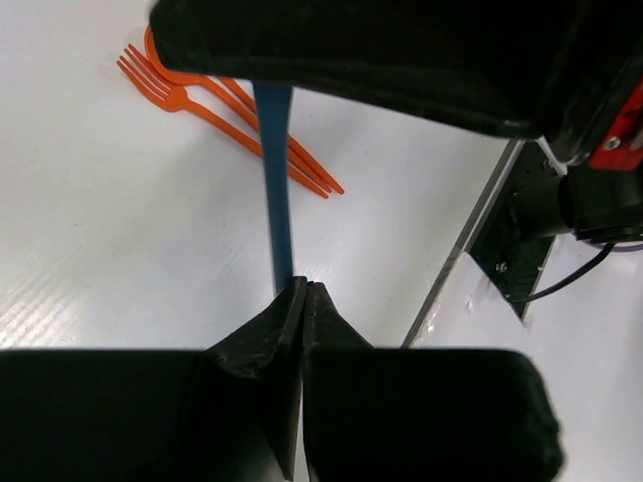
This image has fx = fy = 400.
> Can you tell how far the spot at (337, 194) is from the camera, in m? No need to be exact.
0.34
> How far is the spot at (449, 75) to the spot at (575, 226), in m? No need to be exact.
0.38
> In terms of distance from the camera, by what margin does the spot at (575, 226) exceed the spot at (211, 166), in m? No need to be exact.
0.10
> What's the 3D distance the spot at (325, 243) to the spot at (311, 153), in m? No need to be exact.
0.08
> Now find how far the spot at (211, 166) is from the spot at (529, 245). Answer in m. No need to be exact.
0.37
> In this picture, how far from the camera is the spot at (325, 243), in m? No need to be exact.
0.33
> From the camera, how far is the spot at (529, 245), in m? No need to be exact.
0.46
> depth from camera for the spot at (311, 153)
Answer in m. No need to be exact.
0.33
